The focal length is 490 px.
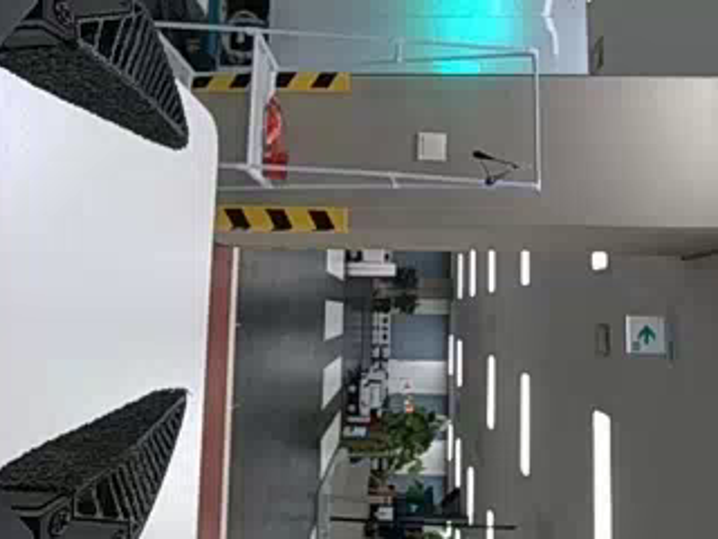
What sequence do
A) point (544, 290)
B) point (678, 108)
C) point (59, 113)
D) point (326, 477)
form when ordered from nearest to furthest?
point (59, 113) < point (678, 108) < point (544, 290) < point (326, 477)

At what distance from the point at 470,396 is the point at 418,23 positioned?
7.57 m

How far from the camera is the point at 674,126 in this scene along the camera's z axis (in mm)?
2014

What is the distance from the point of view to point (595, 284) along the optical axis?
13.187 feet

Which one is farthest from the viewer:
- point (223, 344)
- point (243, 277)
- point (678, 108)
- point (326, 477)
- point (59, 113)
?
point (326, 477)

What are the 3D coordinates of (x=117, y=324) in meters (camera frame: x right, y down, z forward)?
(-0.205, 0.047, 0.422)

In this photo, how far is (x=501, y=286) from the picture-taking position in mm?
7363

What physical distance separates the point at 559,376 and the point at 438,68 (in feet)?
12.32

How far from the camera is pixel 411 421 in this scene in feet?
28.42

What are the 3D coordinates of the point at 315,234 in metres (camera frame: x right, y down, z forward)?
(-0.199, -0.160, 2.254)

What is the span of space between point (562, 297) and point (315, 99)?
366.6 centimetres

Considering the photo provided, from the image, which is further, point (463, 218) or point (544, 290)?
point (544, 290)

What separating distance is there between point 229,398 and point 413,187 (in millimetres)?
1807

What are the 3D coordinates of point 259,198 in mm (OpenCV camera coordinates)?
(-432, -308, 2135)

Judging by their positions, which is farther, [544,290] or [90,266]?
[544,290]

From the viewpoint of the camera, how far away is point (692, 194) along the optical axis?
6.481 feet

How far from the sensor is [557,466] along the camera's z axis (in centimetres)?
486.7

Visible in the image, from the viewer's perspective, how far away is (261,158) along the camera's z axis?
1.90 m

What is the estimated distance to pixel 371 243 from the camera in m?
2.62

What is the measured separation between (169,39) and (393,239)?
135.3cm

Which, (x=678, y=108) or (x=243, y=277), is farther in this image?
(x=243, y=277)

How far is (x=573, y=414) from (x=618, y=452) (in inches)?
37.69

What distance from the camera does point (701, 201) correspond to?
1.97 metres
